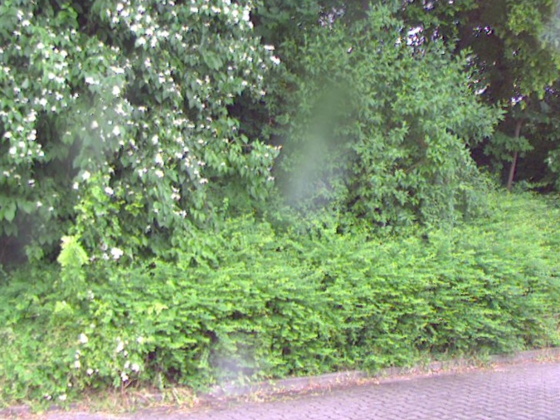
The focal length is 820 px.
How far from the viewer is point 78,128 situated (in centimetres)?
673

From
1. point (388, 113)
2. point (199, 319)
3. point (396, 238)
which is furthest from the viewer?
point (388, 113)

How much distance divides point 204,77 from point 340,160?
2.00 metres

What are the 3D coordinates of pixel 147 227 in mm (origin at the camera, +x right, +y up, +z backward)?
(-1221, -154, -7427)

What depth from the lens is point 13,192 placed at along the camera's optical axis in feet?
22.1

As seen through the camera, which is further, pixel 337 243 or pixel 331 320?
pixel 337 243

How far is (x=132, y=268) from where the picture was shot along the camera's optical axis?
7.01 metres

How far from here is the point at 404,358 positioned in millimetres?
8598

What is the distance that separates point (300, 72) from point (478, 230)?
294 centimetres

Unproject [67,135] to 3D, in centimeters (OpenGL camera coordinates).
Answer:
(-177, 60, -672)

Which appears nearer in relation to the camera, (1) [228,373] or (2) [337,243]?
(1) [228,373]

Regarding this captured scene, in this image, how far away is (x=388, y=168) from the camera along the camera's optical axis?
9.79m

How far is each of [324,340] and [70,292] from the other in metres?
2.55

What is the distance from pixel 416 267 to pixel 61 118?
3.89 m

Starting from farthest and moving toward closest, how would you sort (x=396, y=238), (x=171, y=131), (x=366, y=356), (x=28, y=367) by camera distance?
(x=396, y=238) > (x=366, y=356) > (x=171, y=131) > (x=28, y=367)

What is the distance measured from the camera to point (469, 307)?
29.9 ft

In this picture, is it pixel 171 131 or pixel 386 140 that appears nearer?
pixel 171 131

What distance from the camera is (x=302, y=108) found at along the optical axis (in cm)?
939

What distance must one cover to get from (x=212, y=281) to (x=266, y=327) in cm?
66

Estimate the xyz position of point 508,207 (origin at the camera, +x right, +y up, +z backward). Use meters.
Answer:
(2.89, 0.01, -11.14)

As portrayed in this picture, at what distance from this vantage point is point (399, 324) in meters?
8.67

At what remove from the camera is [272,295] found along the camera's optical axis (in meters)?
7.51

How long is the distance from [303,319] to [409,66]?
365 cm
